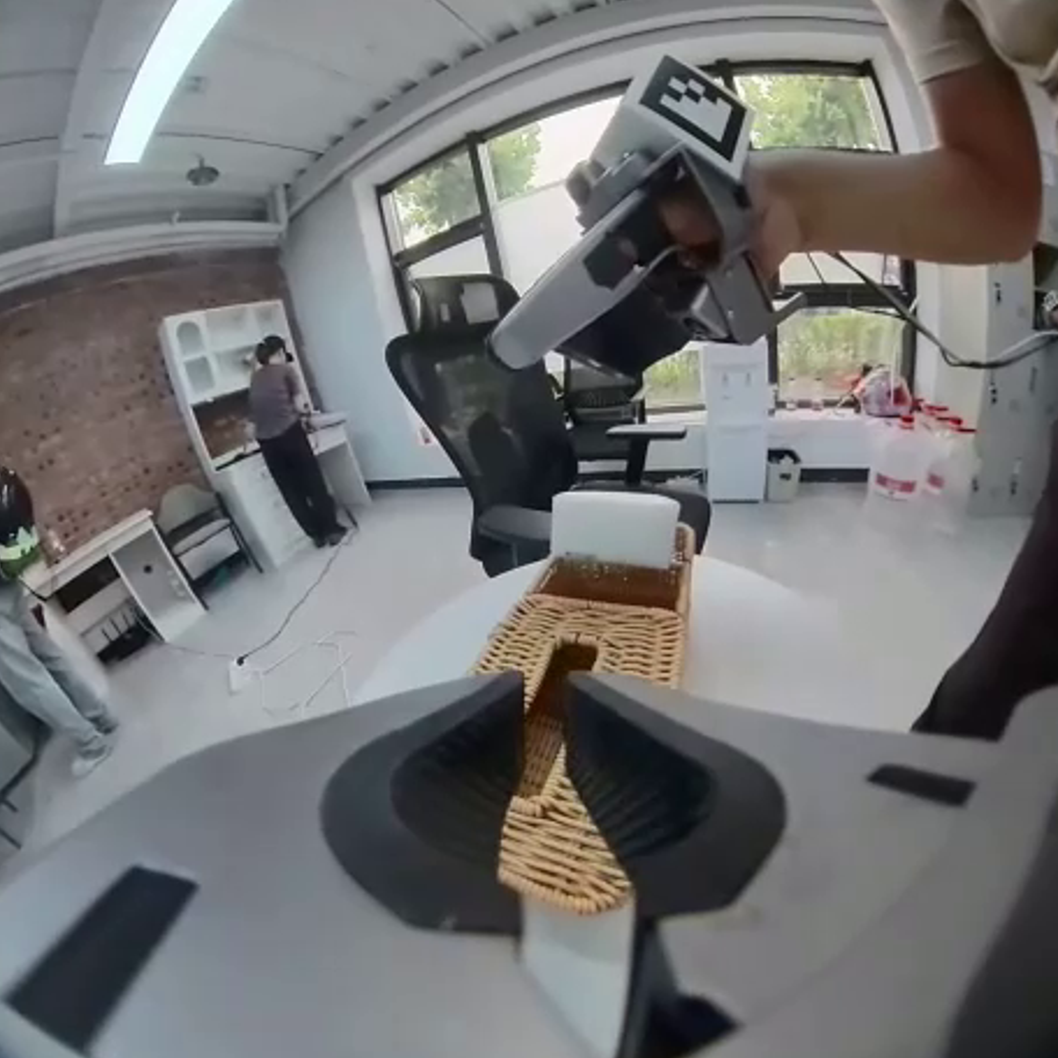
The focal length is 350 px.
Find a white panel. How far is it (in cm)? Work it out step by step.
Pixel: (618, 525)
Edge pixels: (550, 520), (677, 532)
Size in the image = √((677 − 550)² + (532 − 520)²) = 128 px
Physical size ≈ 10.8 cm
Distance = focal length × physical size / size in the image = 350 × 10.8 / 128 = 29.5 cm
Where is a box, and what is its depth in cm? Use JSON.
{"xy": [588, 646], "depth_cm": 22.3}
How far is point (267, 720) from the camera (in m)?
0.984
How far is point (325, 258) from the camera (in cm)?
232.2
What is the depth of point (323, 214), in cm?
212.8
